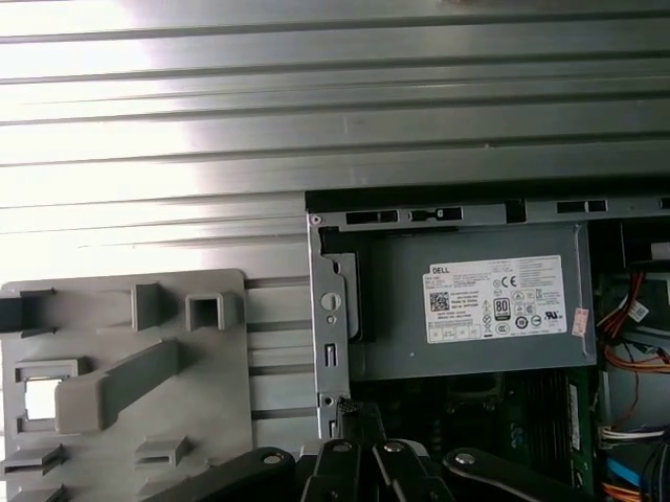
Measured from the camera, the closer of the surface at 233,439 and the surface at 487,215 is the surface at 487,215.
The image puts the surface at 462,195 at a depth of 21.6 centimeters.
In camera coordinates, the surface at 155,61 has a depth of 38.3 centimeters.
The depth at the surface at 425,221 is 21.5 centimeters.
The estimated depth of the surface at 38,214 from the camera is 37.7 centimeters.
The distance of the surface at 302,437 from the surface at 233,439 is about 6.1 centimeters.
